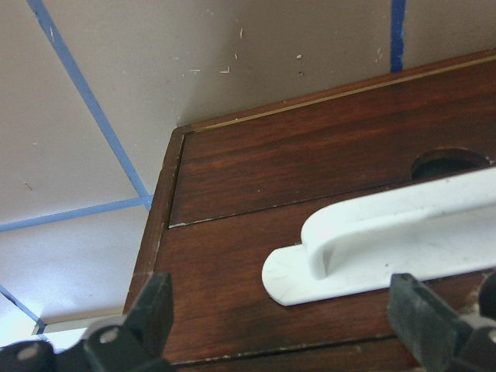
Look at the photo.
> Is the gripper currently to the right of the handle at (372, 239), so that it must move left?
no
